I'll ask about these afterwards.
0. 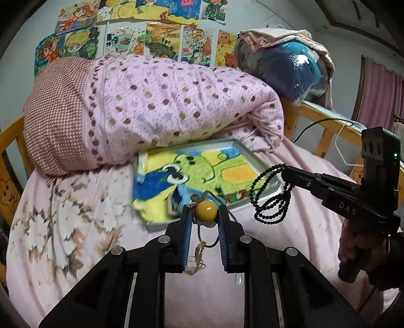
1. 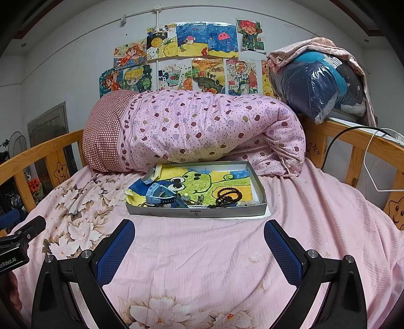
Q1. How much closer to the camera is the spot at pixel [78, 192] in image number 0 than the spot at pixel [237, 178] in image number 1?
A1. 18.9 centimetres.

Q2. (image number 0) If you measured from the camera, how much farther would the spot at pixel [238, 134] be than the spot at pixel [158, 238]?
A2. ~48.1 centimetres.

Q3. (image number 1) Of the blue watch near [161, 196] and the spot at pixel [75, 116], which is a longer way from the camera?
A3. The spot at pixel [75, 116].

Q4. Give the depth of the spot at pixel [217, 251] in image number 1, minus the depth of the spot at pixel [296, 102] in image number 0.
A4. -24.2 centimetres.

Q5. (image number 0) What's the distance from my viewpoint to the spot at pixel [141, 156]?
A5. ~41.1 centimetres.

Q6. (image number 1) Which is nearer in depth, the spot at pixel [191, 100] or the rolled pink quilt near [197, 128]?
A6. The rolled pink quilt near [197, 128].

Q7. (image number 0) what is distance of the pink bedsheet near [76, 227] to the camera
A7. ~23.1 centimetres.

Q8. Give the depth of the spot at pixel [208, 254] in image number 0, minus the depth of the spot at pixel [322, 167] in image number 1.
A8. -19.1 centimetres.

